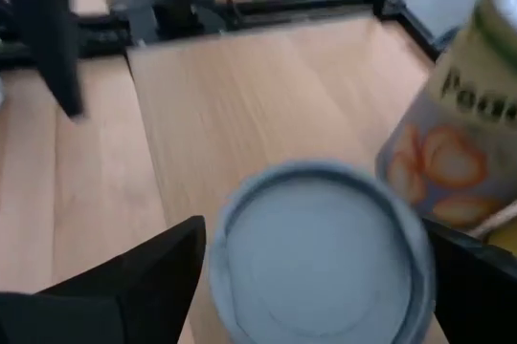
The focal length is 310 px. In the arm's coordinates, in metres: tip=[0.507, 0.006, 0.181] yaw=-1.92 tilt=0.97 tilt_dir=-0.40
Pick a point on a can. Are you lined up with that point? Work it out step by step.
Can: pixel (489, 134)
Where the gripper would land if it went straight down: (309, 227)
Gap right in the image: about 0.059 m
Gap up in the image: about 0.023 m
Image right, in the arm's axes = (cos(yaw), sin(yaw)) = (cos(-1.92), sin(-1.92)) = (-0.342, -0.940)
Image up, in the arm's axes = (-sin(yaw), cos(yaw)) = (0.940, -0.342)
Move = gap right * image right + gap up * image up = 0.059 * (-0.342, -0.940) + 0.023 * (0.940, -0.342) = (0.001, -0.063) m
Target = tip + move = (0.507, 0.006) + (0.001, -0.063) = (0.508, -0.057) m
Length of the move = sqrt(0.001^2 + (-0.063)^2) = 0.063 m
Lined up (within 0.02 m)? 0.063 >= 0.02, so no
